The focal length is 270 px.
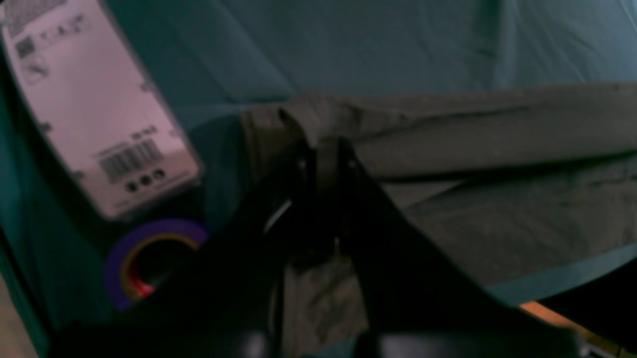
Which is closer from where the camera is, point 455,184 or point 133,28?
point 133,28

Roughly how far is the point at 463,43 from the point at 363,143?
0.107 meters

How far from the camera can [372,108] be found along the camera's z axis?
168 mm

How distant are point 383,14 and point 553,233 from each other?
21.3 cm

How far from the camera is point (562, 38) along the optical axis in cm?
21.5

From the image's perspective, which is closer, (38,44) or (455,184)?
(38,44)

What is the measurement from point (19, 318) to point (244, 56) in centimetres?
17.8

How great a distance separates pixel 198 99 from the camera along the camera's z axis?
14.5 centimetres

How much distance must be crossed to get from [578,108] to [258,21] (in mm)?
249

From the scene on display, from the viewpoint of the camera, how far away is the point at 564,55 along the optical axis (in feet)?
0.711

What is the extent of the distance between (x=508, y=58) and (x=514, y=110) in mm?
41

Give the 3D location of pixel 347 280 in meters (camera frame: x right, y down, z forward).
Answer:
(0.016, 0.066, 0.180)

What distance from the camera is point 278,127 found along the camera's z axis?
0.156 meters

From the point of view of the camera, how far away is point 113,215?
0.126 meters

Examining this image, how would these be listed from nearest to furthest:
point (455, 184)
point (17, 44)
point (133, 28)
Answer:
point (17, 44)
point (133, 28)
point (455, 184)

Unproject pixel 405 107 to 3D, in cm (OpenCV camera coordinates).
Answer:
(5.3, -4.8, 17.5)

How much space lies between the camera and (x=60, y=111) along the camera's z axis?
0.378ft

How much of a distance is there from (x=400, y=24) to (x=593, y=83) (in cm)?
18.3

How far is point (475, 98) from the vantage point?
191 mm

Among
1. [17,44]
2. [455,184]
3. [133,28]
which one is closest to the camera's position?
[17,44]

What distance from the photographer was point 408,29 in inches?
6.94

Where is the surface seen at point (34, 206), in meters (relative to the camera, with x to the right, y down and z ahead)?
(-0.140, 0.012, 0.128)
